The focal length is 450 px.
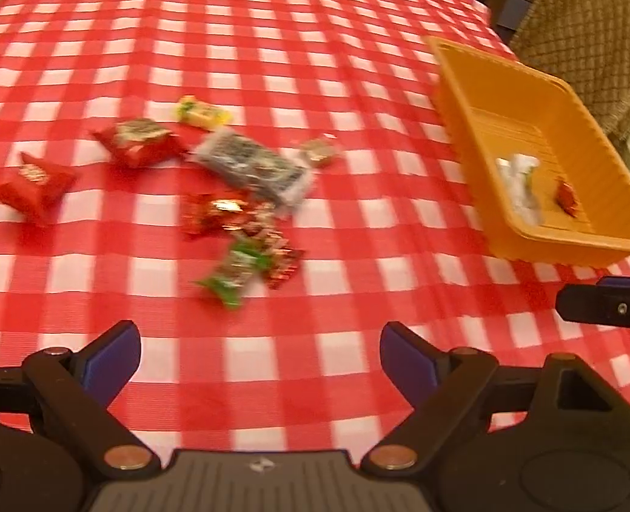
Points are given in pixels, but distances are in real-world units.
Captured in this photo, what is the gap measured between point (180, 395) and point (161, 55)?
13.38 inches

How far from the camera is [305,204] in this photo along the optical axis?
1.111 feet

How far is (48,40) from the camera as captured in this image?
1.264 feet

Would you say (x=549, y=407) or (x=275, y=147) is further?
(x=275, y=147)

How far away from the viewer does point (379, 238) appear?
338 mm

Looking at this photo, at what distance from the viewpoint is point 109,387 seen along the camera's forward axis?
10.5cm

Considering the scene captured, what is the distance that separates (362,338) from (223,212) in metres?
0.122

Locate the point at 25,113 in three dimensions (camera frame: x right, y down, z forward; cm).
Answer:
(-24.8, -12.0, 31.7)

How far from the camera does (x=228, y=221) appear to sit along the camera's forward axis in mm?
289

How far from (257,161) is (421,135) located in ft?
0.626

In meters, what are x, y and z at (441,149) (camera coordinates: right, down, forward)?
(0.127, -0.103, 0.429)

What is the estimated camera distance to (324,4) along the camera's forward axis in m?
0.569

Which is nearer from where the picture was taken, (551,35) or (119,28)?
(119,28)

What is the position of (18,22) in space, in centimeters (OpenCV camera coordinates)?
(-34.6, -27.4, 39.7)

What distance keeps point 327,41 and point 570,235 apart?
1.172 ft

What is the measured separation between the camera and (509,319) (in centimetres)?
32.5

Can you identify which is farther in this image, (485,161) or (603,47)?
(603,47)

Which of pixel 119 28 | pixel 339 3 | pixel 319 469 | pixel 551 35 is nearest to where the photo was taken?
pixel 319 469

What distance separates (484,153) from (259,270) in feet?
0.641

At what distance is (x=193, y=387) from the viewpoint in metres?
0.238

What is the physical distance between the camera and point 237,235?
11.23 inches

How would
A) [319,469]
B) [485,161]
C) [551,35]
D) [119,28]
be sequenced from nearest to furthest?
[319,469], [485,161], [119,28], [551,35]

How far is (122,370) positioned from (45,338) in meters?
0.150
